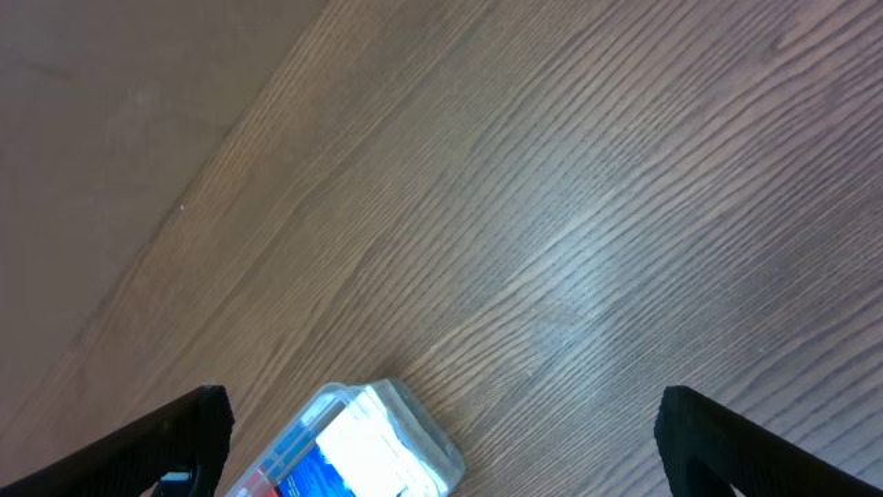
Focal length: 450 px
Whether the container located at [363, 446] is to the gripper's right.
Nope.
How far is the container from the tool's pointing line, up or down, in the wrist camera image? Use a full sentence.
In the gripper frame, the vertical correction needed to align with the container is 10.0 inches down.
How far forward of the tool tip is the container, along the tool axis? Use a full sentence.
For the fingertips to be even with the container, the arm must advance 8.4 inches.
